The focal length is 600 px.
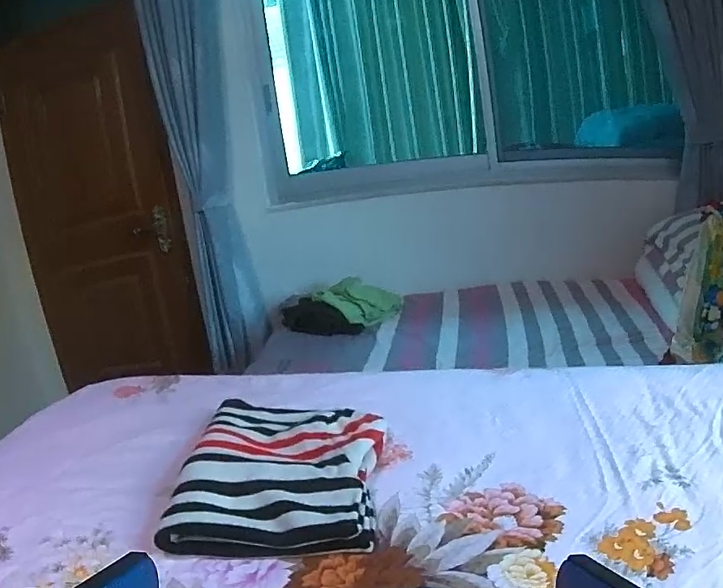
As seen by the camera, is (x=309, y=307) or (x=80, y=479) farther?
(x=309, y=307)

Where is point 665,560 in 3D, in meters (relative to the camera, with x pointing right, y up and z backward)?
(0.212, -0.173, -0.345)

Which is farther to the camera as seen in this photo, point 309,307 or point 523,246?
point 523,246

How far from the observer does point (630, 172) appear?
2.194 metres

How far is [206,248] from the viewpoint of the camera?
7.633ft

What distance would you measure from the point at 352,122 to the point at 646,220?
4.041 feet

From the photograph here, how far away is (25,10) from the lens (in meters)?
2.316

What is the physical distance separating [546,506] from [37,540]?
0.394 m

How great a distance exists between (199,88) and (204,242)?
61.0 centimetres

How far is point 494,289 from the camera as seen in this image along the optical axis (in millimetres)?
2276

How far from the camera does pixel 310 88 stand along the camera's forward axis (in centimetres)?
241.5

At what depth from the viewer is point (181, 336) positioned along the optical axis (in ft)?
8.466

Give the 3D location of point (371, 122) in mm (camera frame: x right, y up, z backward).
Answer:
(42, 709, -2404)

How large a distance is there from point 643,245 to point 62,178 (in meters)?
2.504

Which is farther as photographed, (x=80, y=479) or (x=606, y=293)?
(x=606, y=293)

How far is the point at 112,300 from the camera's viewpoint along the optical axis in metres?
2.618

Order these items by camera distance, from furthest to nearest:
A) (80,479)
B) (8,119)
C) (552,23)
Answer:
(8,119) > (552,23) > (80,479)

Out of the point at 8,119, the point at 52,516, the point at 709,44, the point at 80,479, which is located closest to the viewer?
the point at 52,516

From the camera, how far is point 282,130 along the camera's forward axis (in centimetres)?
240.0

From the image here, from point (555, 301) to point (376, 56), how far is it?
1.199m

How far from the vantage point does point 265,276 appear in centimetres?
247.3

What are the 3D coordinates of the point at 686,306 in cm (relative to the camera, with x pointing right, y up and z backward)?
(98.5, 0.2, -165.2)

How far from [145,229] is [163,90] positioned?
635 mm
